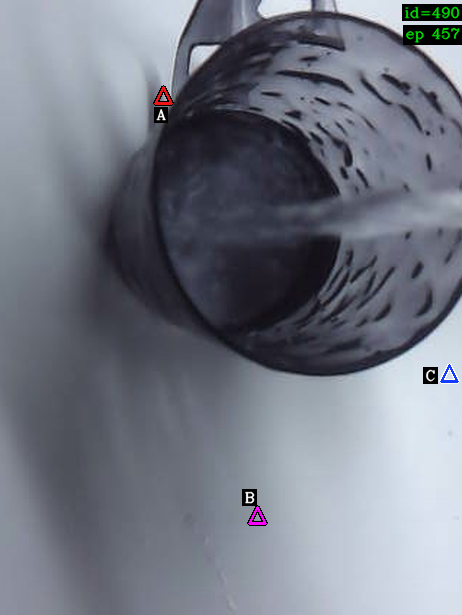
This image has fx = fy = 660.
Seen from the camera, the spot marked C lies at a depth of 263 mm.
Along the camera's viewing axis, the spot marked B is 244 mm out.
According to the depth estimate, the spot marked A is 226 mm from the camera.
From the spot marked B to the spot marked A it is 154 mm.
